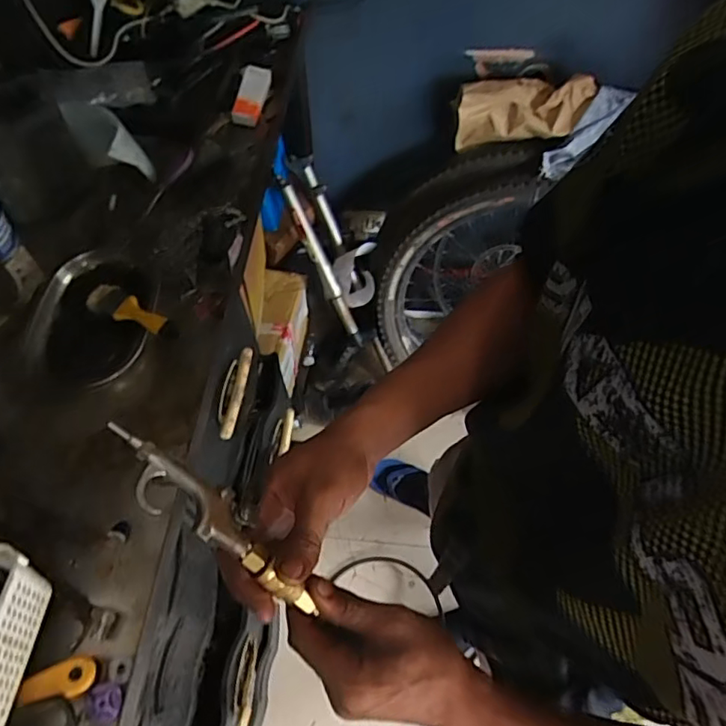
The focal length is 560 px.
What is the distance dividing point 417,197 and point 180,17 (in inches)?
22.61

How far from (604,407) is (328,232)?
4.005ft

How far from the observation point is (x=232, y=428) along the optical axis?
763 millimetres

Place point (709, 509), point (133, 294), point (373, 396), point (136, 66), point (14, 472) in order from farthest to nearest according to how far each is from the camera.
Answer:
point (136, 66)
point (133, 294)
point (14, 472)
point (373, 396)
point (709, 509)

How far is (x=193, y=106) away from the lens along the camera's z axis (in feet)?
2.977

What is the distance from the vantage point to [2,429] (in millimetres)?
666

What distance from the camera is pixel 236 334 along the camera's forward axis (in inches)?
37.06

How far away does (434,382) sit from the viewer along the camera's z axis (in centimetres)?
44.6

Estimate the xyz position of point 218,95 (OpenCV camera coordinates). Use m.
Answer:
(-0.243, -0.450, 0.940)

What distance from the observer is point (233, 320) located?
0.921 metres

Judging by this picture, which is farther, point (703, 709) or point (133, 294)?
point (133, 294)

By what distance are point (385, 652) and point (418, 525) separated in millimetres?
1083

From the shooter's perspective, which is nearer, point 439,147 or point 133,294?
point 133,294

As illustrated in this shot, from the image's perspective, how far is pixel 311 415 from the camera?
152.8 cm

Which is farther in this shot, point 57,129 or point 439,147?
point 439,147

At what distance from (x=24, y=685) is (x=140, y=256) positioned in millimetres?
521

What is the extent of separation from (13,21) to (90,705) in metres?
0.883

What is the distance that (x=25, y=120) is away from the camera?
74.0cm

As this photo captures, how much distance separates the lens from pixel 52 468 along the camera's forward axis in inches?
25.09

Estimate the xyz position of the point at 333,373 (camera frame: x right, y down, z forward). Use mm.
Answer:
(-86, 29, 1623)

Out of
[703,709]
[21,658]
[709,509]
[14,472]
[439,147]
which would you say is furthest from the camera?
[439,147]

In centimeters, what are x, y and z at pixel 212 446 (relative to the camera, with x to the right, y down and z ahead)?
(-21.9, 12.2, 81.5)

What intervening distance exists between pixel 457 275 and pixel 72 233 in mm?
1096
